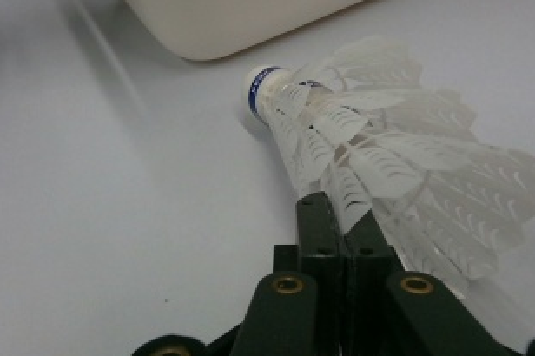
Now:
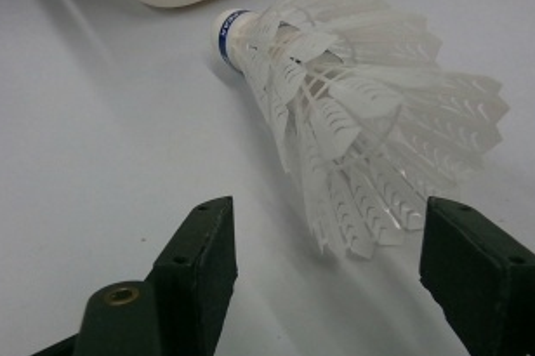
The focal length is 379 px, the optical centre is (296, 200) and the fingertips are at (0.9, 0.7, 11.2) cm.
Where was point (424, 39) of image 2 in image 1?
[458, 110]
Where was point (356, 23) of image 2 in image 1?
[388, 89]
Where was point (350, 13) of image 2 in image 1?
[380, 73]
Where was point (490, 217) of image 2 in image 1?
[532, 290]
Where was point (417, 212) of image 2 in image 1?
[451, 282]
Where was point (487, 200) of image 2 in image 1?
[530, 270]
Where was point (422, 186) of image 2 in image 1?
[455, 253]
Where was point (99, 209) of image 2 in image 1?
[126, 265]
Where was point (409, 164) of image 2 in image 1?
[440, 228]
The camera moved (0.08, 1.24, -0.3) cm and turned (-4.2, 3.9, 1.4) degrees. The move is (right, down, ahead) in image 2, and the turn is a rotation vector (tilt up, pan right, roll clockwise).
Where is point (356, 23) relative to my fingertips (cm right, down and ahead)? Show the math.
Match in image 1: (388, 89)
Lens distortion: small
With the camera's turn undone = (388, 89) rotated by (4.2, -3.9, -1.4) degrees = (360, 58)
Shift in y = 58 - 23 = 35 px
Pixels from centre = 58 - 200 = -142 px
Depth = (focal length * move down - pixels from centre * move ahead) / shift = (379 * 1.24 - (-142) * (-0.3)) / 35 = (469.96 - 42.6) / 35 = 427.36 / 35 = 12.2 cm
Right of the camera = (x - centre x) * depth / focal length = (356 - 296) * 12.2 / 379 = 1.9 cm
Down from the camera = (y - centre y) * depth / focal length = (23 - 200) * 12.2 / 379 = -5.7 cm
From the fingertips = (right, down, depth) - fingertips = (1.9, -5.7, 12.2) - (0.9, 0.7, 11.2) = (1.0, -6.4, 1.0) cm
Would the fingertips close on that exact spot? no
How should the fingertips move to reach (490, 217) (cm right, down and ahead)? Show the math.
Match in image 1: (532, 290)
Lens distortion: small
With the camera's turn undone = (532, 290) rotated by (4.2, -3.9, -1.4) degrees = (496, 253)
Shift in y = 253 - 217 = 36 px
Pixels from centre = 253 - 200 = 53 px
Depth = (focal length * move down - pixels from centre * move ahead) / shift = (379 * 1.24 - 53 * (-0.3)) / 36 = (469.96 - (-15.9)) / 36 = 485.86 / 36 = 13.5 cm
Right of the camera = (x - centre x) * depth / focal length = (490 - 296) * 13.5 / 379 = 6.9 cm
Down from the camera = (y - centre y) * depth / focal length = (217 - 200) * 13.5 / 379 = 0.6 cm
From the fingertips = (right, down, depth) - fingertips = (6.9, 0.6, 13.5) - (0.9, 0.7, 11.2) = (6.0, -0.1, 2.3) cm
Would the fingertips close on that exact spot? no
